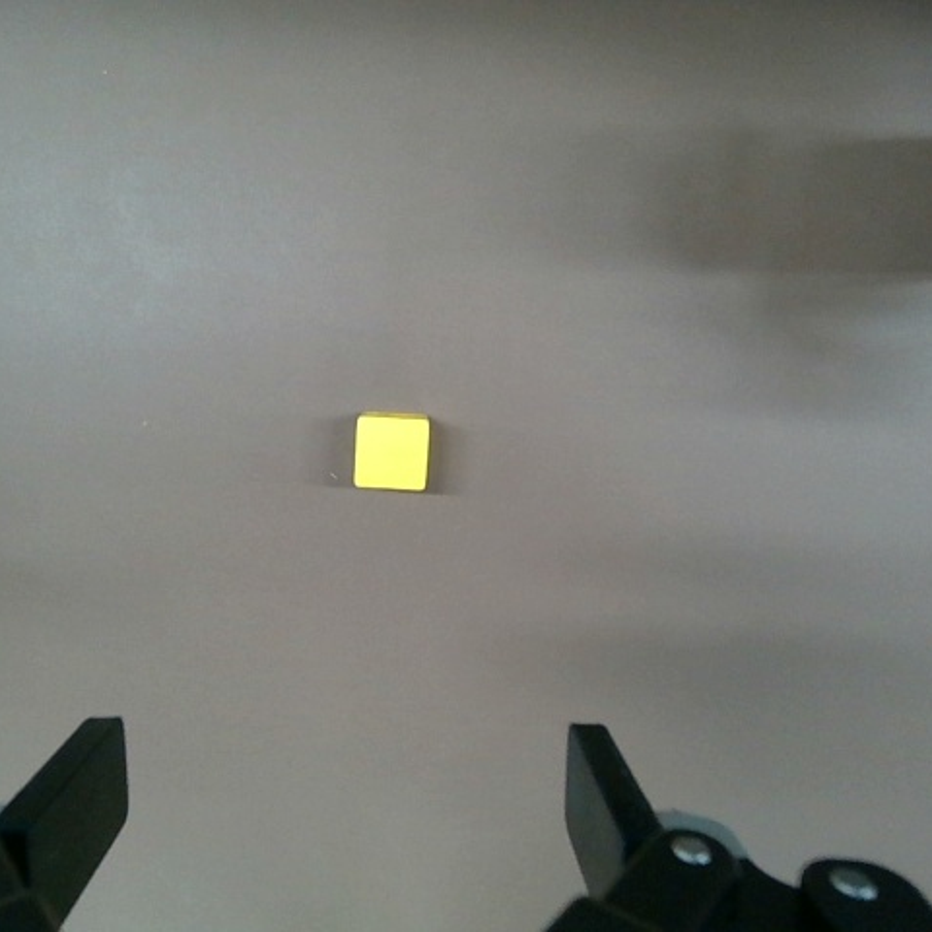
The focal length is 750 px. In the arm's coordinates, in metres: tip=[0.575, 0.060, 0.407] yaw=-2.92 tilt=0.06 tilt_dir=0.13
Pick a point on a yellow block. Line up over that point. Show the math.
Yellow block: pixel (395, 453)
Spot straight below the gripper: (413, 486)
Offset right in the picture ≈ -0.010 m
Offset up in the picture ≈ 0.031 m
Picture right, in the arm's axes = (cos(yaw), sin(yaw)) = (cos(-2.92), sin(-2.92)) = (-0.976, -0.220)
Picture up, in the arm's axes = (-sin(yaw), cos(yaw)) = (0.220, -0.976)
Move = offset right * picture right + offset up * picture up = -0.010 * (-0.976, -0.220) + 0.031 * (0.220, -0.976) = (0.017, -0.028) m
Goal = tip + move = (0.575, 0.060) + (0.017, -0.028) = (0.592, 0.032) m
Length of the move = sqrt(0.017^2 + (-0.028)^2) = 0.033 m
Lined up before the move (within 0.02 m)? 0.033 >= 0.02, so no
